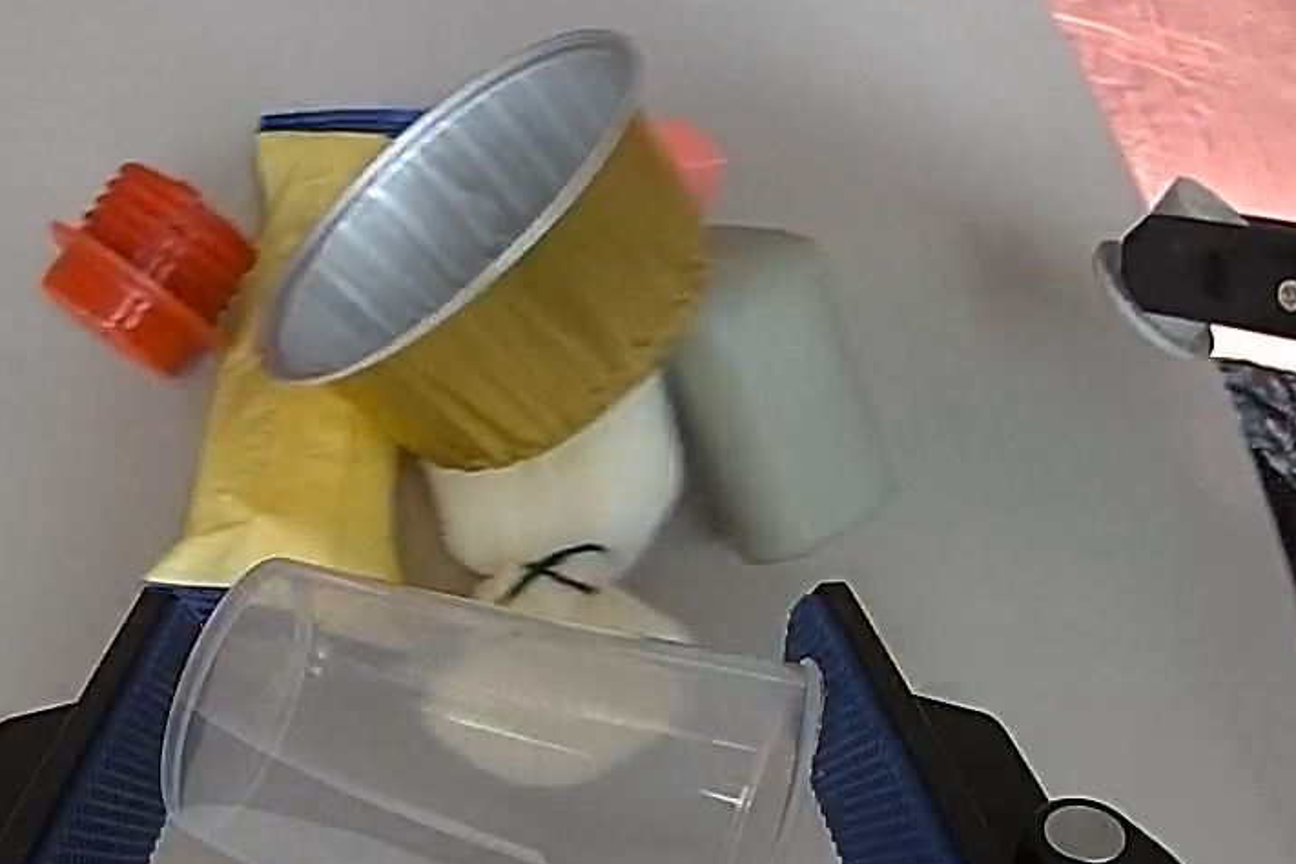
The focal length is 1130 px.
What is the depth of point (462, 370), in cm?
16.2
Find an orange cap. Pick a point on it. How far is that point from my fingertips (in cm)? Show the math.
Where the fingertips would meet: pixel (495, 648), depth ~ 13.1 cm
Orange cap: pixel (141, 272), depth ~ 20.6 cm
Forward = object depth - fingertip depth = 20.6 - 13.1 = 7.5 cm
Right of the fingertips ~ -6.7 cm
Down from the fingertips ~ -5.1 cm
Total distance = sqrt(forward**2 + right**2 + down**2) = sqrt(7.5**2 + (-6.7)**2 + (-5.1)**2) = 11.3 cm
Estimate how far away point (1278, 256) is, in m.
0.155
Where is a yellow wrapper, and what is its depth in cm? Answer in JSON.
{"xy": [287, 454], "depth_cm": 19.4}
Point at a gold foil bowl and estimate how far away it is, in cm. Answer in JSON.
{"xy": [496, 290], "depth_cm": 15.4}
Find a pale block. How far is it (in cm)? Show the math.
Location: (779, 390)
Edges: (713, 236), (818, 549)
Apparent size = sqrt((818 - 713)**2 + (549 - 236)**2) = 330 px
Actual size ~ 5.8 cm
Distance = focal length * actual size / apparent size = 1130 * 5.8 / 330 = 19.9 cm
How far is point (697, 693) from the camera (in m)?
0.097
